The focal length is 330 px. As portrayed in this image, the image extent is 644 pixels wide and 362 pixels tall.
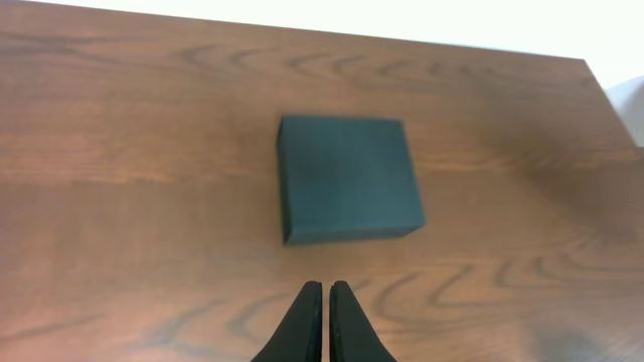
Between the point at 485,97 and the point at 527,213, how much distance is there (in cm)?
28.6

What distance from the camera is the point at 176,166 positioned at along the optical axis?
503 millimetres

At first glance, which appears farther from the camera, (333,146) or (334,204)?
(333,146)

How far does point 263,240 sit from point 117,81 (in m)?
0.363

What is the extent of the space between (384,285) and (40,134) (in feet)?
1.836

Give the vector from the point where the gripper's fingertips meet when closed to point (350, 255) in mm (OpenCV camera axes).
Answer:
(42, 83, 419)

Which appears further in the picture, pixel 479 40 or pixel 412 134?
pixel 479 40

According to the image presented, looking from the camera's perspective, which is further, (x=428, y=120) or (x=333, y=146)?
(x=428, y=120)

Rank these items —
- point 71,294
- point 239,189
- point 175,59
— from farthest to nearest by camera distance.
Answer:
point 175,59 → point 239,189 → point 71,294

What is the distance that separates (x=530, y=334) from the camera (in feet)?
1.762

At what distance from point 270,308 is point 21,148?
41.8 centimetres

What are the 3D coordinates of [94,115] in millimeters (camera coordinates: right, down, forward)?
(-360, -104, 505)

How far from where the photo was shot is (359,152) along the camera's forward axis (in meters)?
0.496

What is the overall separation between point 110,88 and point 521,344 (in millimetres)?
791

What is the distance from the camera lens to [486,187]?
0.644 metres

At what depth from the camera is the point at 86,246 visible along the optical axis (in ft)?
1.403

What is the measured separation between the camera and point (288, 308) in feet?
1.508

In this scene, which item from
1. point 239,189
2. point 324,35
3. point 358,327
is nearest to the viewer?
point 358,327

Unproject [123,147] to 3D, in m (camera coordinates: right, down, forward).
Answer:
(-0.307, -0.052, 0.496)

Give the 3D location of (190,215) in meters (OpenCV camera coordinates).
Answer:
(-0.196, 0.050, 0.478)

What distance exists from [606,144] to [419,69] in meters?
0.514

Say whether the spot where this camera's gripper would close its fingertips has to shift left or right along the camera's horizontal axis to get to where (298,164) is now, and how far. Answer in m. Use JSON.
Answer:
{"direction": "left", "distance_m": 0.036}

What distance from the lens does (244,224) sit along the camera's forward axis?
0.492 metres

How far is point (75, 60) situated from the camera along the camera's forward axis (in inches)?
21.12

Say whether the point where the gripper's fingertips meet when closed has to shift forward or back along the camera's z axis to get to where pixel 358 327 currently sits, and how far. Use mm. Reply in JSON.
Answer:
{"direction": "back", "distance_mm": 30}

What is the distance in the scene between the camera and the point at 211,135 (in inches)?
21.30

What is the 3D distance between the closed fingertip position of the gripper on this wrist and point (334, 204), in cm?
35.8
